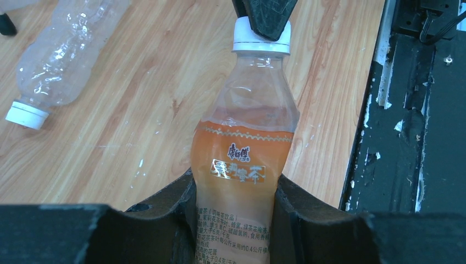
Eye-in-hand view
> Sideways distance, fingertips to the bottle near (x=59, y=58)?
Left 7.4 inches
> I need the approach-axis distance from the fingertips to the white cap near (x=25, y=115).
3.4 inches
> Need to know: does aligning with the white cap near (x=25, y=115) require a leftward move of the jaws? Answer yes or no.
Yes
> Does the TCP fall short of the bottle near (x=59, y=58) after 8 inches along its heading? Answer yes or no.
No
